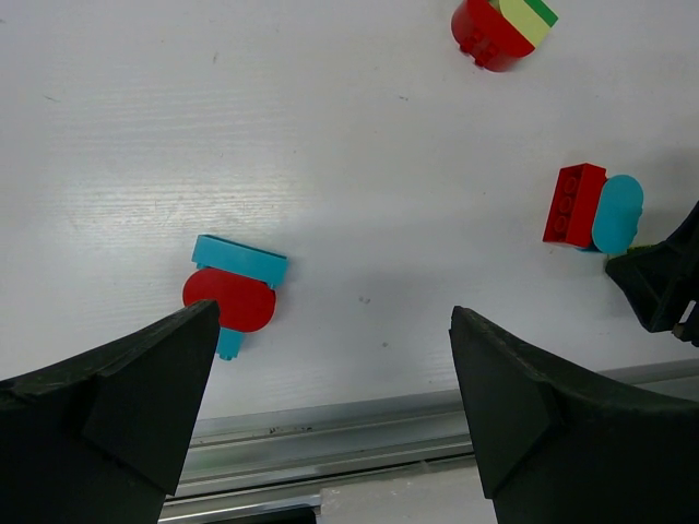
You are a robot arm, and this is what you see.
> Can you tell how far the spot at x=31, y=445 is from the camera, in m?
0.064 m, roughly.
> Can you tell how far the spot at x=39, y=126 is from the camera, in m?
0.297 m, roughly.
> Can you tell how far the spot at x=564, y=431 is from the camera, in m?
0.071 m, roughly.
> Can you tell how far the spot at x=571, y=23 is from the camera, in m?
0.347 m, roughly.
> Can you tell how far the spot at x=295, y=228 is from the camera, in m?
0.328 m, roughly.
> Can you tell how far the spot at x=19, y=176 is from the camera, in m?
0.297 m, roughly.
